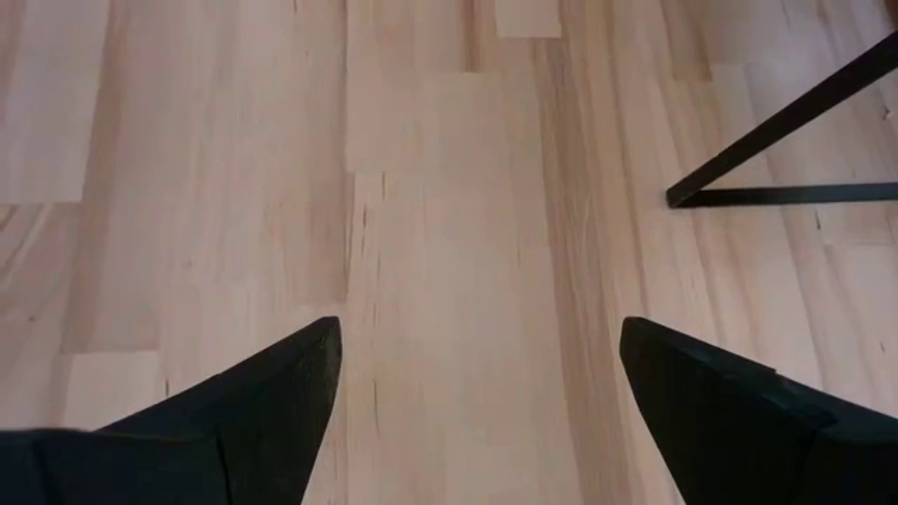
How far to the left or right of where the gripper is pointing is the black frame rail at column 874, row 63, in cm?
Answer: Right: 12.8 cm.
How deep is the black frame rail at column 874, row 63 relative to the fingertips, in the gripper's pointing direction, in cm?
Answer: About 6.2 cm.
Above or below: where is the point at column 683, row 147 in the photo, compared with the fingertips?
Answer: Above.
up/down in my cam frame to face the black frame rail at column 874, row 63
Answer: Up.
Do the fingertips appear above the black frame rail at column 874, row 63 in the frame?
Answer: No.
